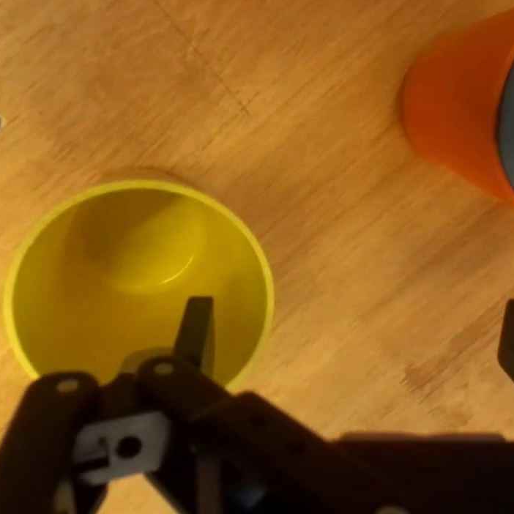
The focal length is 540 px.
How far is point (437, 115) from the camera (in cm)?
20.1
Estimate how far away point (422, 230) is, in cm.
26.2
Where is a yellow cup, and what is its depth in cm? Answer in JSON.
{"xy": [140, 245], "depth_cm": 23.6}
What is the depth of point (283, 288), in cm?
25.7
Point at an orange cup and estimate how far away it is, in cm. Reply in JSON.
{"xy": [459, 72], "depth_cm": 18.6}
